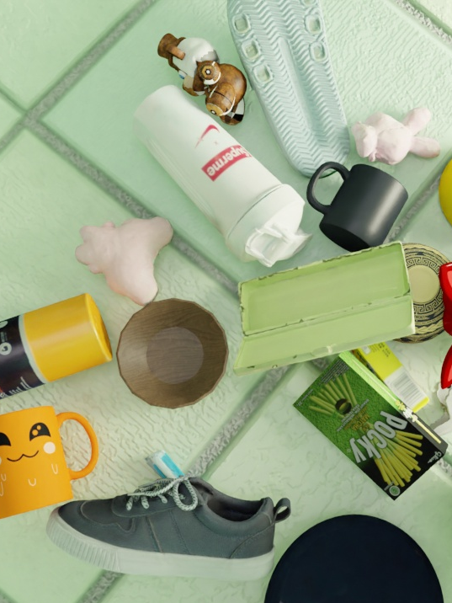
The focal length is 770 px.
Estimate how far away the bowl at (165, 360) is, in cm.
82.5
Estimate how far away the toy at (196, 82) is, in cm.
85.5
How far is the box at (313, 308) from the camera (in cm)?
79.5
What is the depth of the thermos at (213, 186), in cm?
83.2
